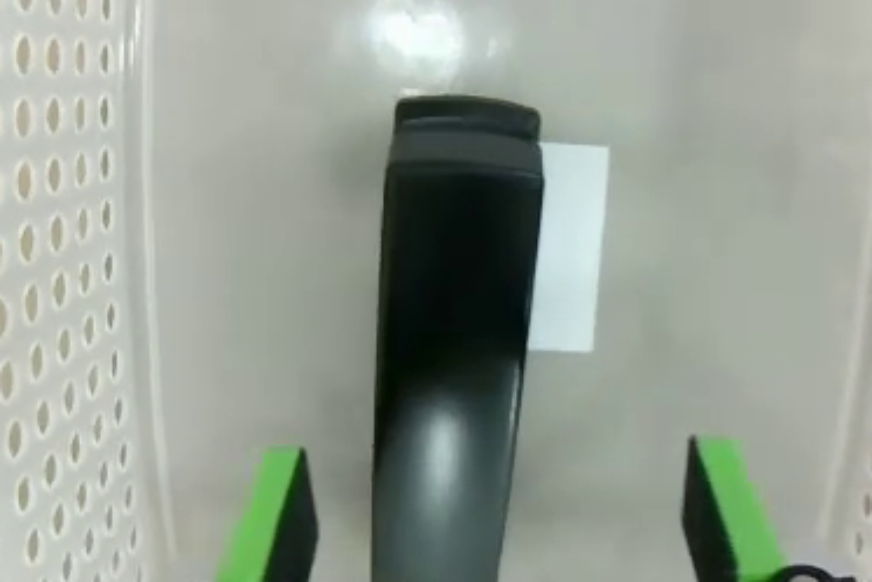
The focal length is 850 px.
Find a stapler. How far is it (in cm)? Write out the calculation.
Location: (457, 363)
Edges: (377, 356), (521, 370)
Apparent size = sqrt((521 - 377)**2 + (370 - 356)**2) = 145 px
Real size ~ 2.7 cm
Depth = focal length * real size / apparent size = 850 * 2.7 / 145 = 15.8 cm
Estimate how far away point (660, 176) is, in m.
0.20
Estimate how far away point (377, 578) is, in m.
0.17
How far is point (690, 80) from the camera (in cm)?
19.5
